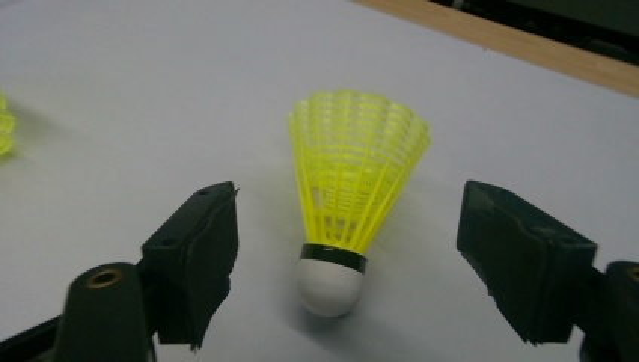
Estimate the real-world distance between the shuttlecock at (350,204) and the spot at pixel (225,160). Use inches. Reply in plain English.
The 3D distance between the shuttlecock at (350,204) and the spot at pixel (225,160) comes to 3 inches.
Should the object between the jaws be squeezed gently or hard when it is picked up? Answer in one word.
Gently
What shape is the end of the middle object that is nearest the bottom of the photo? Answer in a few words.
Rounded, like a dome
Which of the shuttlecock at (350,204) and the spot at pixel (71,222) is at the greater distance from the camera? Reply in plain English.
Out of the shuttlecock at (350,204) and the spot at pixel (71,222), the one further from the camera is the spot at pixel (71,222).
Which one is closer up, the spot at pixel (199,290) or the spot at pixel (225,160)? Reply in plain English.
Of the spot at pixel (225,160) and the spot at pixel (199,290), the one nearer the lens is the spot at pixel (199,290).
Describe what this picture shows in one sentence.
A yellow shuttlecock with a white tip lies on a pale surface between two dark gripper jaws.
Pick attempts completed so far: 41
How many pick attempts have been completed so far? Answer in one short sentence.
41 pick attempts have been completed so far.
